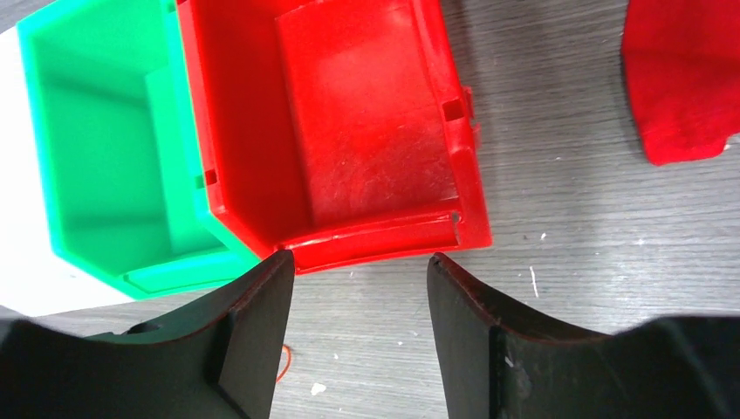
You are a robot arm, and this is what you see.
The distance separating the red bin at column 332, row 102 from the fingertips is 13 cm.
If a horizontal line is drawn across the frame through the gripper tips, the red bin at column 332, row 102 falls above it.
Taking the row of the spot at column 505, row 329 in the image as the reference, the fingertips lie above it.
